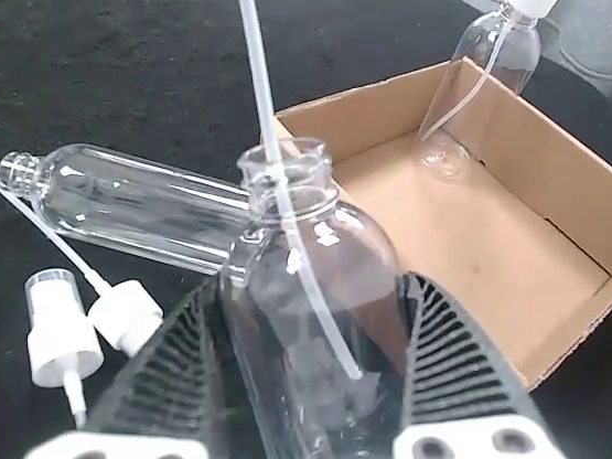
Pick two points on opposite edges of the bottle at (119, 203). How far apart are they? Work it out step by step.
Actual size ≈ 4.1 cm
Opposite edges: (108, 247), (132, 157)
Apparent size = √((132 - 108)² + (247 - 157)²) = 93 px
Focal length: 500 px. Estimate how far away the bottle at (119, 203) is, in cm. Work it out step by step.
Distance = focal length · actual size / apparent size = 500 · 4.1 / 93 = 22.0 cm
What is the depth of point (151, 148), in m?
0.278
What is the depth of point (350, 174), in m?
0.296
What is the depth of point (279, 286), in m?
0.107
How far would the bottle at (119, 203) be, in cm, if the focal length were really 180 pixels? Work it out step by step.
Distance = focal length · actual size / apparent size = 180 · 4.1 / 93 = 7.9 cm
